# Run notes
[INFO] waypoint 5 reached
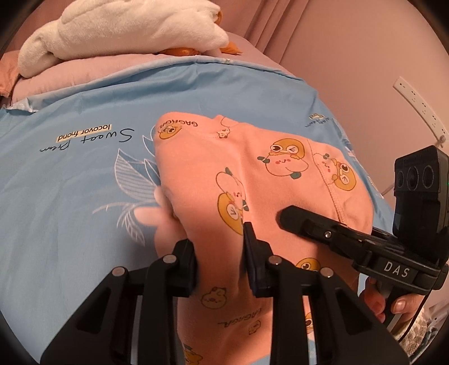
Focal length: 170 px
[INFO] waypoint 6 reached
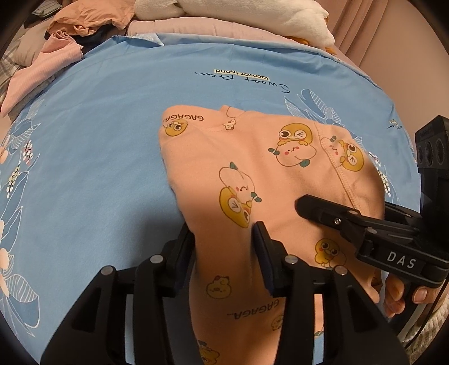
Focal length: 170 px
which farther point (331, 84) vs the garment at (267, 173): point (331, 84)
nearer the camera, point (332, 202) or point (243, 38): point (332, 202)
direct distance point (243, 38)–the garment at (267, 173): 35.4 cm
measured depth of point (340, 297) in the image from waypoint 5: 4.8 cm
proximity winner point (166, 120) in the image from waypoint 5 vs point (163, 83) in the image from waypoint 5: point (166, 120) in the image from waypoint 5
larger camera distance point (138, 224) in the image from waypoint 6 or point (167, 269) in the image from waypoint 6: point (138, 224) in the image from waypoint 6
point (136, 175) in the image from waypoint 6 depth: 14.1 cm
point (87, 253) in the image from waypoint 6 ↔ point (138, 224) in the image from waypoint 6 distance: 5.5 cm
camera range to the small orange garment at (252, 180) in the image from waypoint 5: 13.8 cm
